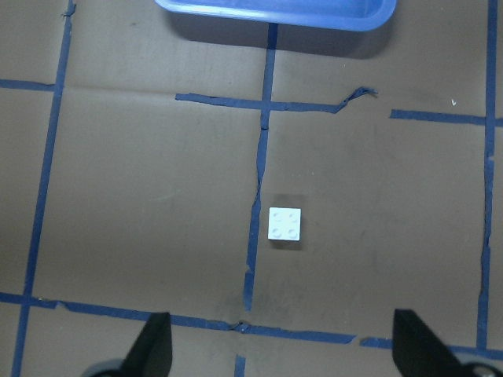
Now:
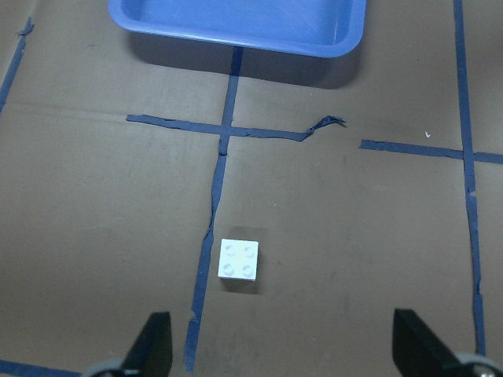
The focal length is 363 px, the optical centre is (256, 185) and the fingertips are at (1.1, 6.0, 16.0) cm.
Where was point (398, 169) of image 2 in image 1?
[424, 136]
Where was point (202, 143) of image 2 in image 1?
[245, 118]
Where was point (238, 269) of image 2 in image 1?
[284, 232]
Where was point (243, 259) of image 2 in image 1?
[288, 224]
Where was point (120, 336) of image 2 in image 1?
[191, 286]
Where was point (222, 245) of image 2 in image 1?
[270, 213]
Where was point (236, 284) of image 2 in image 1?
[283, 243]
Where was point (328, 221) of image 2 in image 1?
[359, 187]
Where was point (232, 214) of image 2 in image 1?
[276, 183]
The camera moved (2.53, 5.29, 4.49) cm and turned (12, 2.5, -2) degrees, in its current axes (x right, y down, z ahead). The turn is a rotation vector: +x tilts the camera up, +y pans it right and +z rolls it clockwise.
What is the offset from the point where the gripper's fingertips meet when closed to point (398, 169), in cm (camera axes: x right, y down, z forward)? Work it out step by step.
Same point in image 1: (424, 136)
Lens distortion: small
Corrected for the turn = (424, 136) rotated by (-12, -2.5, 2) degrees = (405, 218)
Parallax in y = 218 - 169 = 49 px
Pixels from centre = 218 - 185 = 33 px
Depth = (focal length · move down - pixels from centre · move ahead) / parallax = (363 · 5.29 - 33 · 4.49) / 49 = (1920.27 - 148.17) / 49 = 1772.1 / 49 = 36.2 cm
Right of the camera = (x - centre x) · depth / focal length = (398 - 256) · 36.2 / 363 = 14.2 cm
Down from the camera = (y - centre y) · depth / focal length = (169 - 185) · 36.2 / 363 = -1.6 cm
From the fingertips = (right, down, depth) - fingertips = (14.2, -1.6, 36.2) - (1.1, 6.0, 16.0) = (13.1, -7.6, 20.2) cm
Is that point where the fingertips would close? no
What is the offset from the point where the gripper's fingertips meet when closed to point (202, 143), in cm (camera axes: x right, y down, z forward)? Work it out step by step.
Same point in image 1: (245, 118)
Lens distortion: small
Corrected for the turn = (245, 118) rotated by (-12, -2.5, 2) degrees = (230, 194)
Parallax in y = 194 - 143 = 51 px
Pixels from centre = 194 - 185 = 9 px
Depth = (focal length · move down - pixels from centre · move ahead) / parallax = (363 · 5.29 - 9 · 4.49) / 51 = (1920.27 - 40.41) / 51 = 1879.86 / 51 = 36.9 cm
Right of the camera = (x - centre x) · depth / focal length = (202 - 256) · 36.9 / 363 = -5.5 cm
Down from the camera = (y - centre y) · depth / focal length = (143 - 185) · 36.9 / 363 = -4.3 cm
From the fingertips = (right, down, depth) - fingertips = (-5.5, -4.3, 36.9) - (1.1, 6.0, 16.0) = (-6.6, -10.3, 20.9) cm
Is that point where the fingertips would close? no
